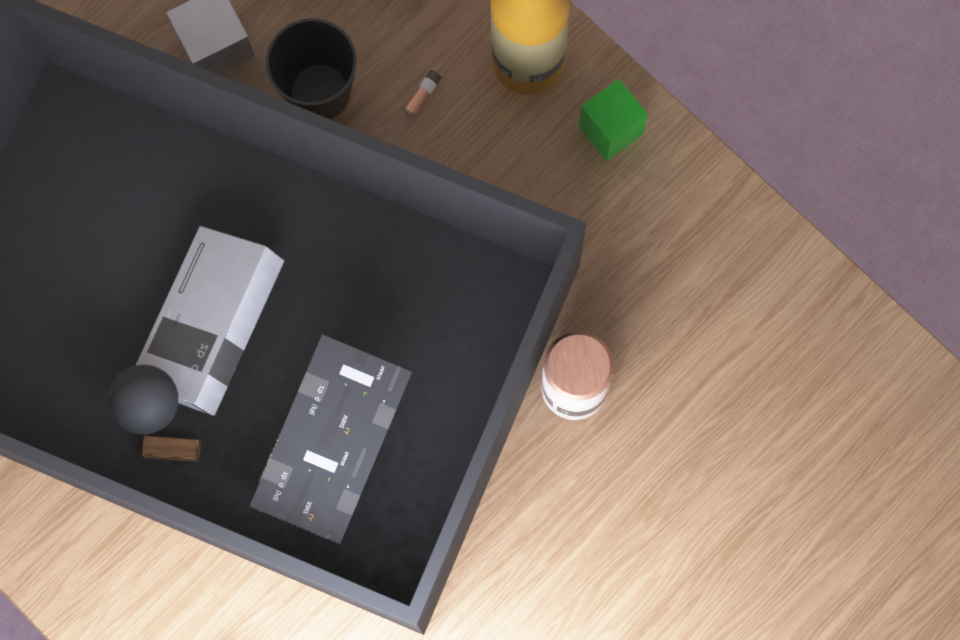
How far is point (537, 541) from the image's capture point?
2.032 m

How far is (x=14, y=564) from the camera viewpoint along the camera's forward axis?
2034mm

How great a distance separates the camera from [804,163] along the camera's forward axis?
2.935 meters

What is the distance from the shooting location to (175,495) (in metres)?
2.043

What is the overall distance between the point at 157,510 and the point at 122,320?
277 mm

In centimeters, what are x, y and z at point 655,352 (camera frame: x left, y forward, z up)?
(-17.5, 207.0, -3.2)

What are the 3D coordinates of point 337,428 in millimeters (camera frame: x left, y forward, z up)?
(133, 1936, -101)

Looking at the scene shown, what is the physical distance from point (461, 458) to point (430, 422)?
47 millimetres

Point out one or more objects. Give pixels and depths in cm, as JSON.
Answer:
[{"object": "ball", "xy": [143, 399], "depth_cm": 195.1}, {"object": "block", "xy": [612, 119], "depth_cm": 204.8}]

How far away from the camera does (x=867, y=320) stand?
81.64 inches

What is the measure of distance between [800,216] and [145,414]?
2.238ft

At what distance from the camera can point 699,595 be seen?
202.0 centimetres

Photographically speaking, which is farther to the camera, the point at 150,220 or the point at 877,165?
the point at 877,165

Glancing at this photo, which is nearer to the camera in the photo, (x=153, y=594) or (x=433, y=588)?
(x=433, y=588)

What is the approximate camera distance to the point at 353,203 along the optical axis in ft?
6.896

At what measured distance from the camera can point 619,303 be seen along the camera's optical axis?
6.825ft

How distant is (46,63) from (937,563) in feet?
3.377

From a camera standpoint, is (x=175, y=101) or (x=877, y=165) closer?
(x=175, y=101)
